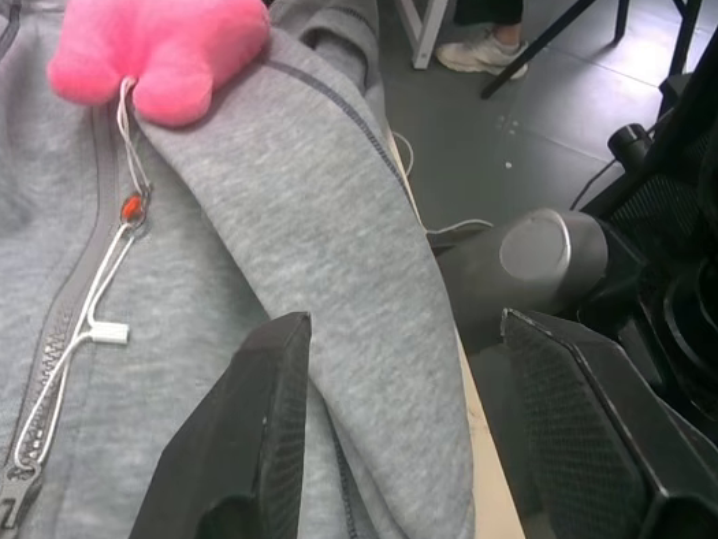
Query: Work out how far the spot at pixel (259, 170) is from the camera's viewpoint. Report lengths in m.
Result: Roughly 0.196 m
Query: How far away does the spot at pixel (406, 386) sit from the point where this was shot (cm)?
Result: Roughly 17.6 cm
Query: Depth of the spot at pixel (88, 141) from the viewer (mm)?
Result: Roughly 228 mm
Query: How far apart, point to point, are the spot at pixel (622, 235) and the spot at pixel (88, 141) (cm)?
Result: Roughly 45.4 cm
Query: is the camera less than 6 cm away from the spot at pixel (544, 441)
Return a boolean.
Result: False
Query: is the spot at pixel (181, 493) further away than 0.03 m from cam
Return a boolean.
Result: True
